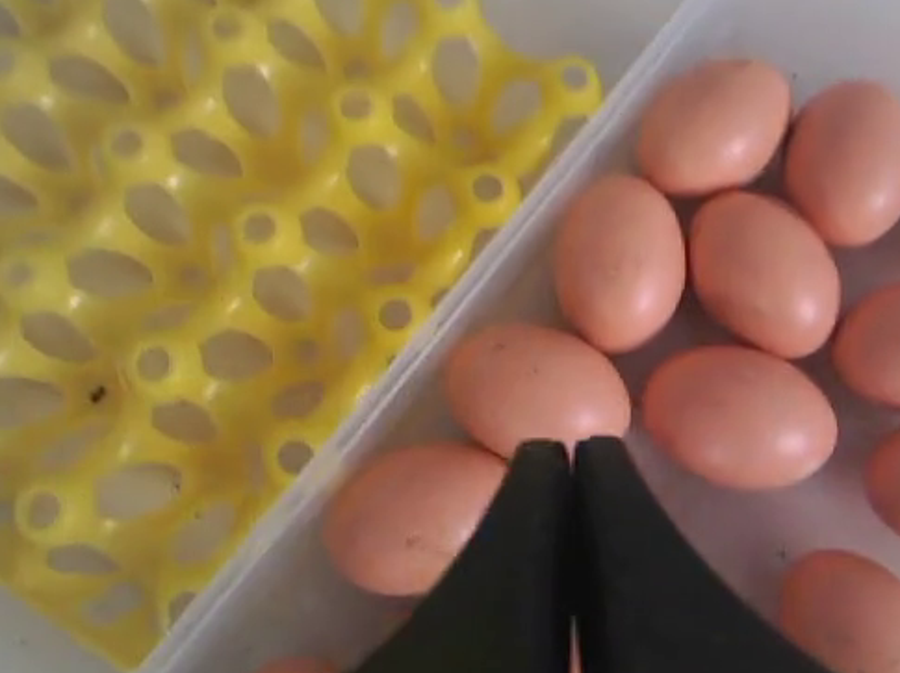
**Is the gripper going to be short of the tray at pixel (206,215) even after moving 100mm in the direction it points? (yes/no)**
Yes

**Is the gripper currently to the right of the eggs, so that it must move left? (yes/no)**
No

**what's the side-to-side gap from the fingers to the tray
(Unit: millimetres) No need to be exact.**
110mm left

